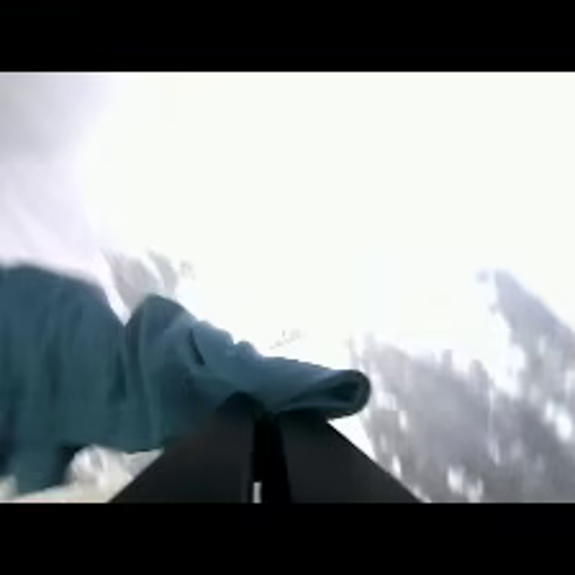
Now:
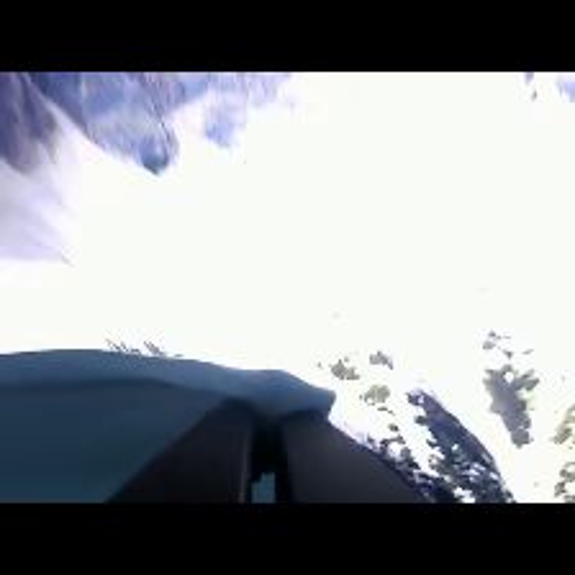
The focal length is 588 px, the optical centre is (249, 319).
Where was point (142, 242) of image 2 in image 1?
[113, 87]
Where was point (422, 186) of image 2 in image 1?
out of view
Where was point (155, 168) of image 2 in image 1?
out of view
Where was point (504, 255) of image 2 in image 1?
out of view
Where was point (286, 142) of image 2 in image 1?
out of view
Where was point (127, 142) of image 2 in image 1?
out of view
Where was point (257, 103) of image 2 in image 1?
out of view
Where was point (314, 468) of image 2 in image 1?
on the gripper
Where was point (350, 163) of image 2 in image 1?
out of view
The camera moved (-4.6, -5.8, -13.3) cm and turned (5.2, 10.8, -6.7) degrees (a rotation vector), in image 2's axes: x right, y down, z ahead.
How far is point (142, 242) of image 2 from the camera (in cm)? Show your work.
In image 1: (113, 87)
Lens distortion: small
Corrected for the turn = (113, 87) rotated by (-5.2, -10.8, 6.7) degrees = (23, 114)
Disparity in y = 114 - 242 = -128 px
Pixels from centre = 114 - 319 = -205 px
Depth = (focal length · move down - pixels from centre · move ahead) / disparity = (588 · (-5.8) - (-205) · (-13.3)) / (-128) = (-3410.4 - 2726.5) / (-128) = -6136.9 / (-128) = 47.9 cm
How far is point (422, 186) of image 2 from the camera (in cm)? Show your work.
In image 1: out of view, so can't triangulate
Depth ≈ 45.6 cm
